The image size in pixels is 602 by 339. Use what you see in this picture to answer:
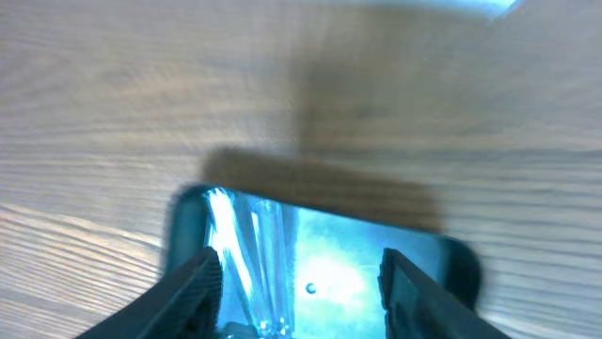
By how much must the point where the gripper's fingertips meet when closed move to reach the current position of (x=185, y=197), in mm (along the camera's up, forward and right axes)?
(14, 106, -76)

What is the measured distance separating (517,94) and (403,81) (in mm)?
75

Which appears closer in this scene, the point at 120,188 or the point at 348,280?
the point at 348,280

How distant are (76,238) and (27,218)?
0.051m

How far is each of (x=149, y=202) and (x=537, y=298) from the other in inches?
11.54

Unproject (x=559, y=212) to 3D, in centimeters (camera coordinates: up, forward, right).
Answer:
(-2.7, 20.4, 17.3)

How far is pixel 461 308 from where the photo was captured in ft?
0.226

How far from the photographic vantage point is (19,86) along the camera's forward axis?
265mm

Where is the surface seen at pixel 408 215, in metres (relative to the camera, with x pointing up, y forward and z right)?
(-0.030, 0.218, 0.077)

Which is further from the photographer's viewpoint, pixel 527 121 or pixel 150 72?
pixel 150 72

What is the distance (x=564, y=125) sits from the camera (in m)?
0.202

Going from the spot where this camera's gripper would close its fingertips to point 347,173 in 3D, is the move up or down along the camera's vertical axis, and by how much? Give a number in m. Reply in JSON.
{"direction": "up", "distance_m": 0.030}

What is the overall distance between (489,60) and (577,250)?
0.456 ft

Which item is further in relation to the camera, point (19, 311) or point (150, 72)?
point (19, 311)

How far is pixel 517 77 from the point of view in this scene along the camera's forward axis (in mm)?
205

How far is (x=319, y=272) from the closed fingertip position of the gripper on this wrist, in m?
0.137

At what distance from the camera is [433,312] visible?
68mm

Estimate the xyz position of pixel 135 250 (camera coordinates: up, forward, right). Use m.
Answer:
(-0.064, 0.252, -0.135)

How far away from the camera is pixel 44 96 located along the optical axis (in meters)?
0.262

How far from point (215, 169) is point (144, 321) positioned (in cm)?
18.0

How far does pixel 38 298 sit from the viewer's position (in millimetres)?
269

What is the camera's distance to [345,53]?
0.222 meters

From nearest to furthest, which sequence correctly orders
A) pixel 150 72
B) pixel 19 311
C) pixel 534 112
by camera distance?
pixel 534 112, pixel 150 72, pixel 19 311

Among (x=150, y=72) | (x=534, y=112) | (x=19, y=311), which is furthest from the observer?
(x=19, y=311)

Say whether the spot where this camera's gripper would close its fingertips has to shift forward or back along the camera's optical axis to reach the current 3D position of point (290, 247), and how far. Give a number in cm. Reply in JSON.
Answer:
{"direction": "forward", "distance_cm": 13.1}

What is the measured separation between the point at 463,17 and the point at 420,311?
8.27 inches

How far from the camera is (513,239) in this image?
209 millimetres
